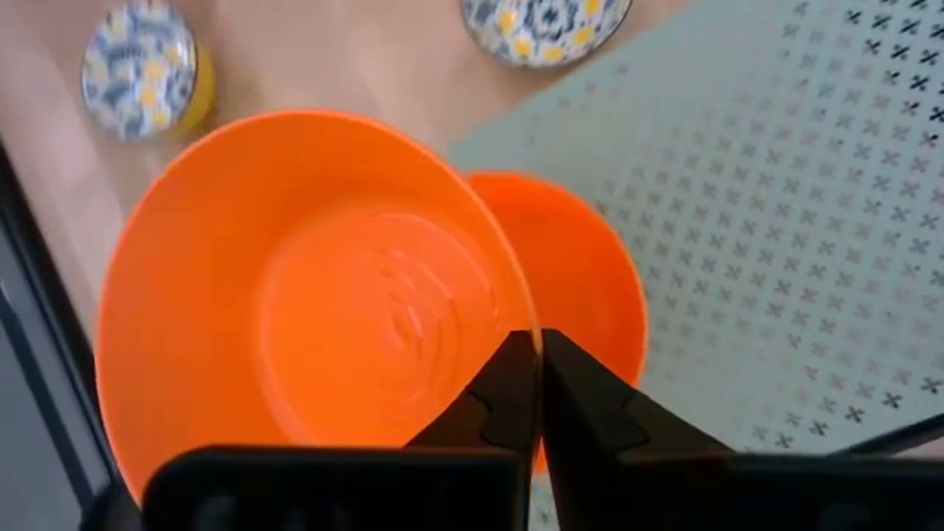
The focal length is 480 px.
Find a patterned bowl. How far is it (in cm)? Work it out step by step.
Pixel: (539, 34)
Edges: (471, 33), (612, 33)
Apparent size = 612 - 471 = 141 px
Physical size ≈ 10.3 cm
Depth = focal length · physical size / apparent size = 480 · 10.3 / 141 = 35.1 cm
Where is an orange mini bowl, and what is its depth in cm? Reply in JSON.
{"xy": [316, 300], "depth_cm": 14.8}
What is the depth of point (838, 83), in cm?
34.5
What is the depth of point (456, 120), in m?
0.403
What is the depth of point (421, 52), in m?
0.409
